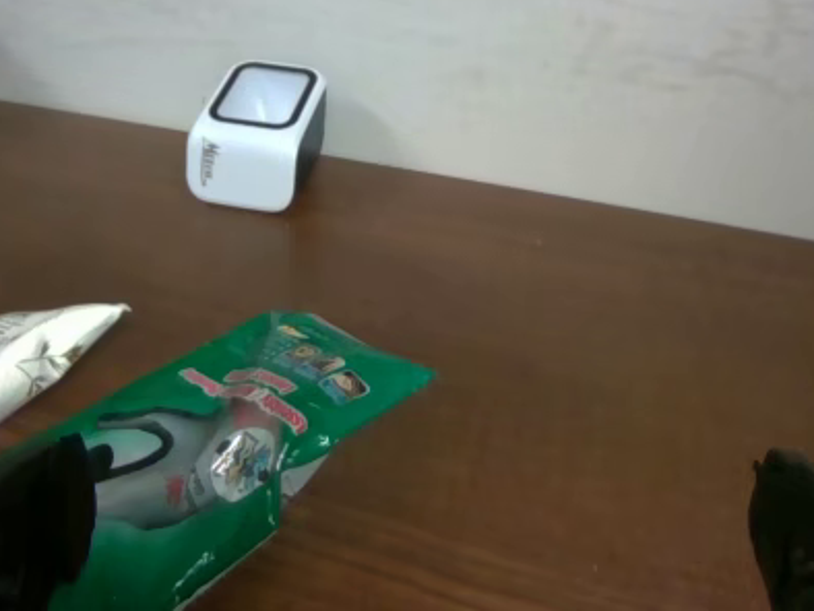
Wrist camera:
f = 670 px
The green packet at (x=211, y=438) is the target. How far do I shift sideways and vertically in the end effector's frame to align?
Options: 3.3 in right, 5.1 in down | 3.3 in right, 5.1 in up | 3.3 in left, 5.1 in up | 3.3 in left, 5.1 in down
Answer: 3.3 in left, 5.1 in down
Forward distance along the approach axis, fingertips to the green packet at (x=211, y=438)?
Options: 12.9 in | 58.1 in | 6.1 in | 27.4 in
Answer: 6.1 in
